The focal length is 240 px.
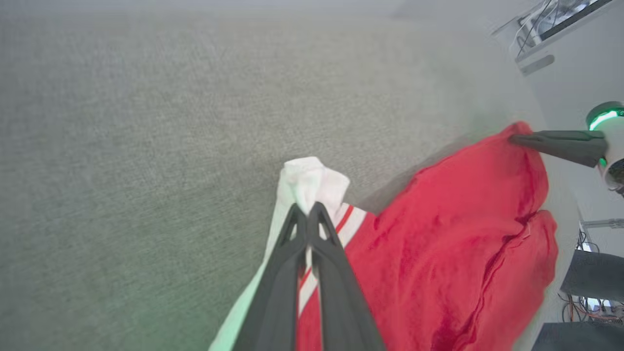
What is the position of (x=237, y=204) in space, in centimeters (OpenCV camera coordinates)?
(-5.0, 2.6, 16.2)

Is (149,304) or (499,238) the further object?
(499,238)

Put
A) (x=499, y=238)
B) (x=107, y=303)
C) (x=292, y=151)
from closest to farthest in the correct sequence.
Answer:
(x=107, y=303)
(x=292, y=151)
(x=499, y=238)

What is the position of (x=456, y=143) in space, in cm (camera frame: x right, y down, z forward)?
(18.1, -3.0, 29.9)

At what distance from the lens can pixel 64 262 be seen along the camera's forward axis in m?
0.118

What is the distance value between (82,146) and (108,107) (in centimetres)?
2.9

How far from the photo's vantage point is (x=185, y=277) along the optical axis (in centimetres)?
13.7

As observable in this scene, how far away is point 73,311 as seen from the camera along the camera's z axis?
0.113 metres

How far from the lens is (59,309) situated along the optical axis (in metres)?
0.111

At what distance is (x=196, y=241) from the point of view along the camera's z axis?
0.145 metres

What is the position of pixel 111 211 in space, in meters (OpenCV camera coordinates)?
(-0.114, 0.026, 0.133)

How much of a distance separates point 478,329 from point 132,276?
0.934 ft

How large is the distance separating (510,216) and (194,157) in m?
0.363

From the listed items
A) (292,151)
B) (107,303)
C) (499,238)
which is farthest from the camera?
(499,238)

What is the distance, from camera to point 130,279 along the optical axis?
4.99 inches

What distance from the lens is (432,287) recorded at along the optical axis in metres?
0.203

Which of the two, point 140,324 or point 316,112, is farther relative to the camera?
point 316,112

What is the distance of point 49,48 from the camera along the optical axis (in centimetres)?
12.6

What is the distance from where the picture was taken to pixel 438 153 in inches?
10.90

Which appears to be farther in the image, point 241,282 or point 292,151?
point 292,151

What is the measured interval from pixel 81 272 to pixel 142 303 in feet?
0.114

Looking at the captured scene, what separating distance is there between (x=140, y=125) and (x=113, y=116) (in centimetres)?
1.6

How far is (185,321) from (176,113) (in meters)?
0.130
